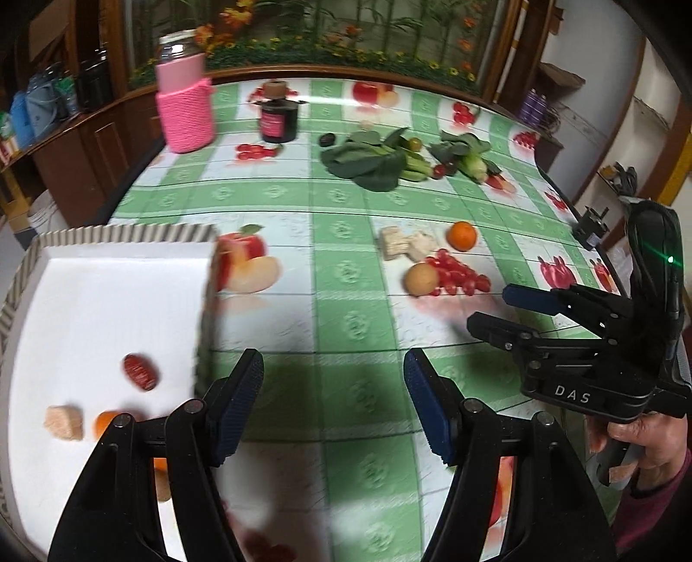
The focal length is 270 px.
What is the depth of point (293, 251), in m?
0.23
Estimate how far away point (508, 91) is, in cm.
99.1
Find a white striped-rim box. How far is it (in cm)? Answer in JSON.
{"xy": [130, 236], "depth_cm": 17.4}
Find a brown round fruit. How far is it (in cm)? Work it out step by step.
Pixel: (421, 279)
Endpoints: (407, 293), (433, 267)
Span in the image = sqrt((433 - 407)^2 + (293 - 267)^2) = 37 px
Actual span ≈ 2.9 cm
Distance = focal length * actual span / span in the image = 270 * 2.9 / 37 = 21.2 cm
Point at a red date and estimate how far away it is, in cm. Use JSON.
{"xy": [139, 372], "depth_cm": 13.1}
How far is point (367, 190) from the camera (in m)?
0.29
